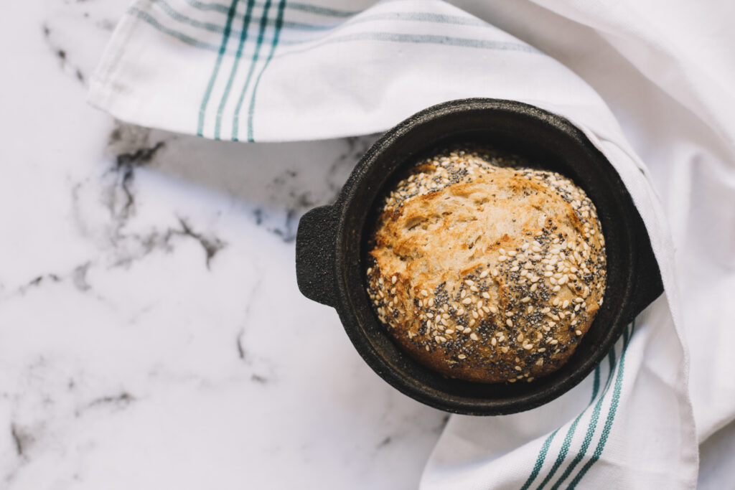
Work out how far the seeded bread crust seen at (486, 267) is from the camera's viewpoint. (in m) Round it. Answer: 0.36
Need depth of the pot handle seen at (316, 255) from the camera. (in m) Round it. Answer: 0.37
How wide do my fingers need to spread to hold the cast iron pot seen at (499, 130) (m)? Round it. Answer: 0.12
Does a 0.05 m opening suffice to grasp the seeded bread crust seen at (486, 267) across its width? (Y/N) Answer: N
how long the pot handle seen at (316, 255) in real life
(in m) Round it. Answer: 0.04
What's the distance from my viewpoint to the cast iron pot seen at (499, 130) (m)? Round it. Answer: 0.38
